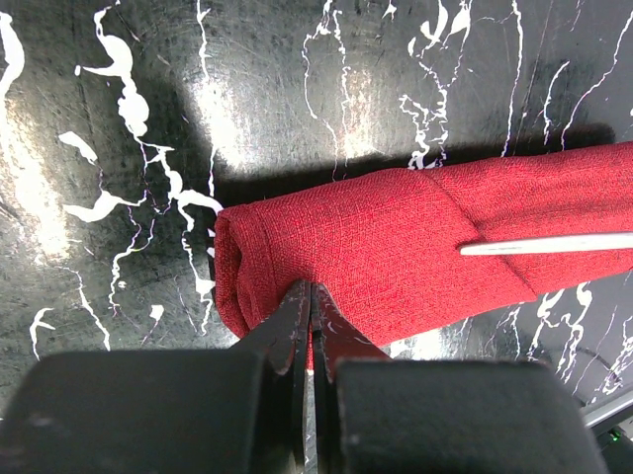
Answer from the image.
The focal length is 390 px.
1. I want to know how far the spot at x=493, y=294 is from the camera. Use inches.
It's roughly 7.4 in from the lens.
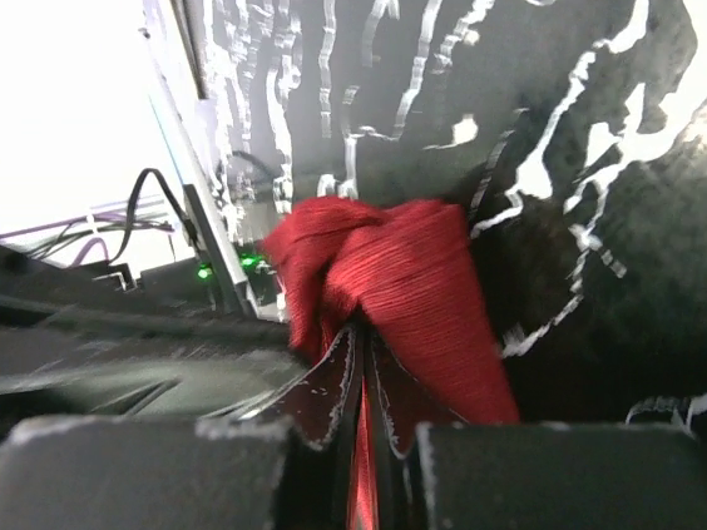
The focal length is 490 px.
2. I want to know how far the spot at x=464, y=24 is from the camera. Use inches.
It's roughly 3.8 in from the lens.
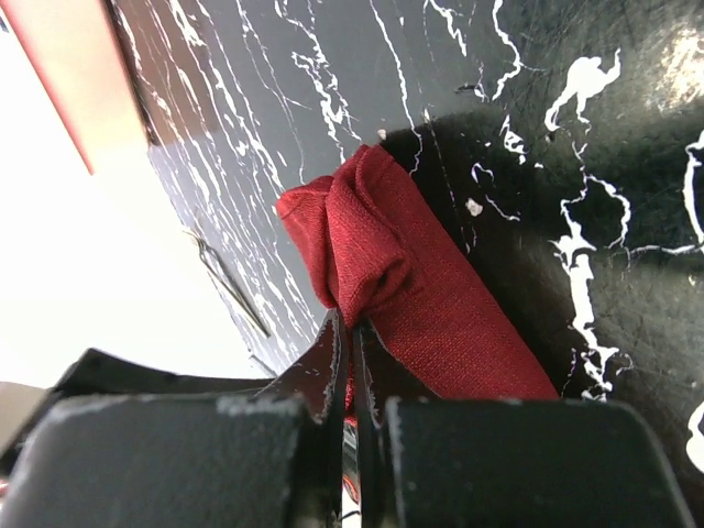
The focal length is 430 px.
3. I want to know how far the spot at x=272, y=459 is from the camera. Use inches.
It's roughly 1.3 in from the lens.
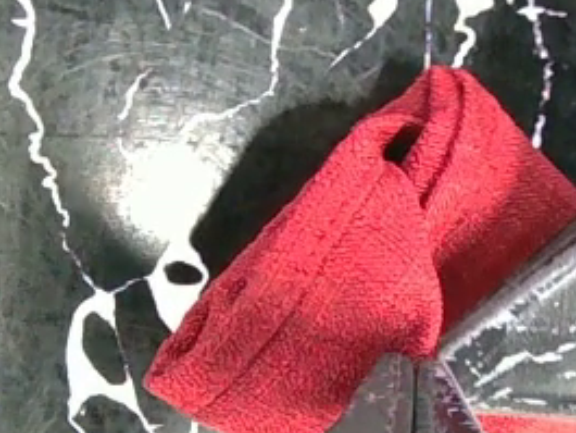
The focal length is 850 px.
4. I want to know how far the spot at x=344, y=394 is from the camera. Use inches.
It's roughly 5.7 in from the lens.
